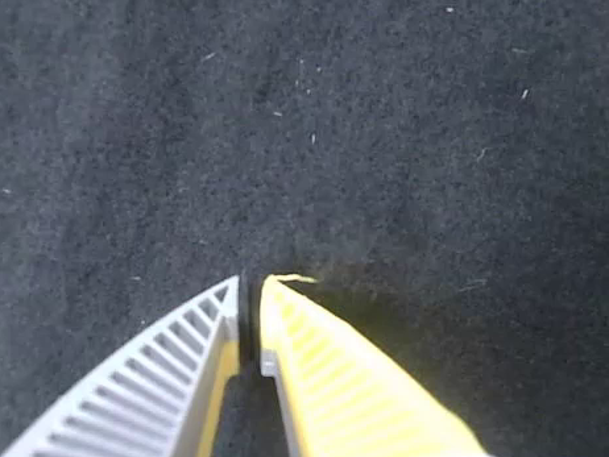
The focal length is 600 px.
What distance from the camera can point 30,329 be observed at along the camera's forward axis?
0.13 metres

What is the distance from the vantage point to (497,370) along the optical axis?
14.1 centimetres

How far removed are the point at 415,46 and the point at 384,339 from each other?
6.9 centimetres

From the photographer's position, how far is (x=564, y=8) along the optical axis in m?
0.14

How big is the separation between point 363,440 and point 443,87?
0.09 metres

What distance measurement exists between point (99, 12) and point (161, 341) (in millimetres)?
80

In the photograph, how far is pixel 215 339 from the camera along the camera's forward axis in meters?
0.11

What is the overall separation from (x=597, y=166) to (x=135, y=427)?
0.382 ft

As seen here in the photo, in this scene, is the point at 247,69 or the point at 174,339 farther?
the point at 247,69

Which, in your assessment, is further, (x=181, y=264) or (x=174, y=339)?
(x=181, y=264)

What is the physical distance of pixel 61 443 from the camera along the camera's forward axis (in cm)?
8.5

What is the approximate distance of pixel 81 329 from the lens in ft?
0.44

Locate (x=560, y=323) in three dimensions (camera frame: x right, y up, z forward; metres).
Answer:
(0.059, -0.022, 0.142)

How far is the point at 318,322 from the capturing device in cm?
11.4

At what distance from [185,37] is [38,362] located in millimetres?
81

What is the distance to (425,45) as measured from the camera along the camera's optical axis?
0.463ft

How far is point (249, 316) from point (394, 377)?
0.05 meters

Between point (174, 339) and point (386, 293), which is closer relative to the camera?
point (174, 339)

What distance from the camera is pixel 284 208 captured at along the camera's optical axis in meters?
0.14

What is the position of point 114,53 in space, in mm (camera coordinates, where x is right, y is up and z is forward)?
(-44, 41, 137)

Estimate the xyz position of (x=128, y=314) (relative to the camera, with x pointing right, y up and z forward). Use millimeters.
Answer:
(-40, -19, 135)
